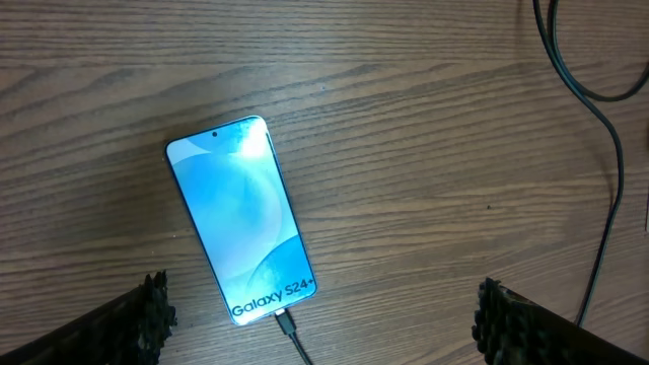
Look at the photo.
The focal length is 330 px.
so is the phone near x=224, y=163 left of the tool tip or what
(Y/N)
Y
Distance from the jaw tips to the phone along the approach axis? A rough figure will do. Don't use digits.
Fifteen centimetres
